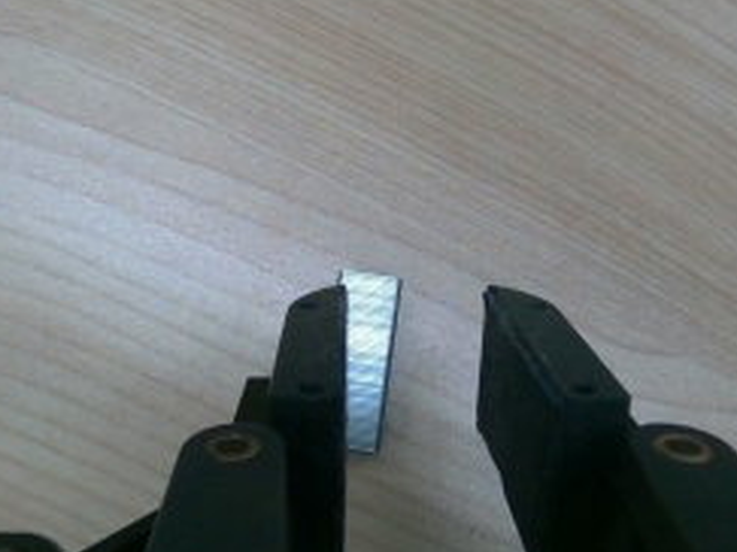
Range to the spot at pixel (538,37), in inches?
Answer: About 6.1 inches
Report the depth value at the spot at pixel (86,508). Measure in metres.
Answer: About 0.126 metres
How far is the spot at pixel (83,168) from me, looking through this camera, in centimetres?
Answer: About 14.1 centimetres
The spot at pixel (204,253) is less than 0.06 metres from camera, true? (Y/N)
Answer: N
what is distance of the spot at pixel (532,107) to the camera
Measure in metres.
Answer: About 0.151 metres
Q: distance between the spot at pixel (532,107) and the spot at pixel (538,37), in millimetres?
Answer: About 18 millimetres
